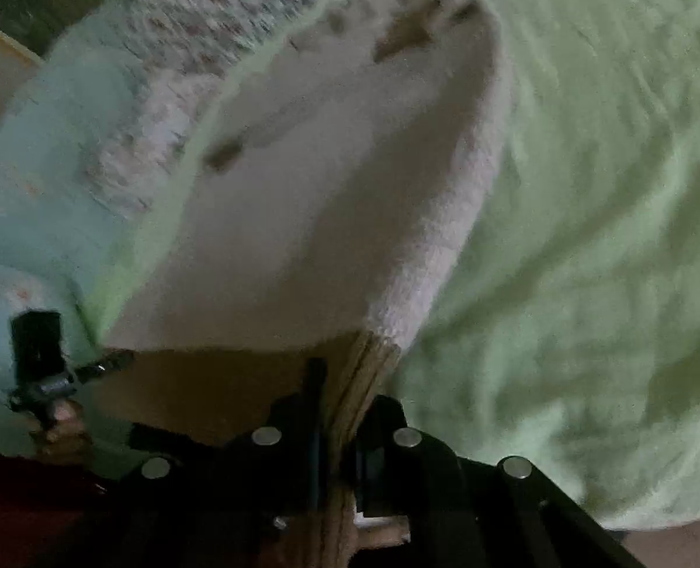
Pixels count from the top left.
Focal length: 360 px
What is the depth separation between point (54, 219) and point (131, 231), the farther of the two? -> 5.6 inches
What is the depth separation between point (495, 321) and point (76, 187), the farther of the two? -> 20.4 inches
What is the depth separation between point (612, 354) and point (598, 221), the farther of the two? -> 0.9 inches
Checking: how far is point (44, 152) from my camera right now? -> 22.4 inches
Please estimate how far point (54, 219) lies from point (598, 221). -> 35.9 inches
